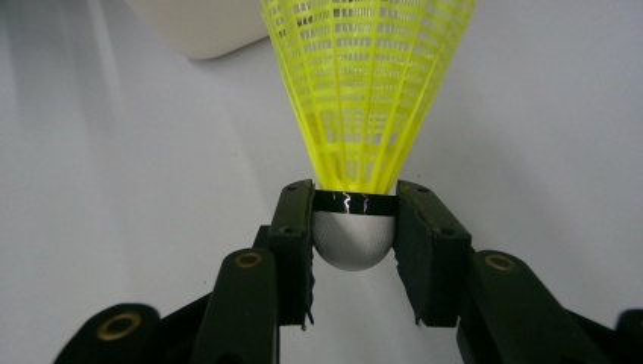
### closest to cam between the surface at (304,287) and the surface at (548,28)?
The surface at (304,287).

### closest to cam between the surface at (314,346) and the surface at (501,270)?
The surface at (501,270).

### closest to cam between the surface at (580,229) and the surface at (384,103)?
The surface at (384,103).

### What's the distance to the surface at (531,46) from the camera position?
About 19.2 cm.

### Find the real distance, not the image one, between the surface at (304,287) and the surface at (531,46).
About 20.3 cm.

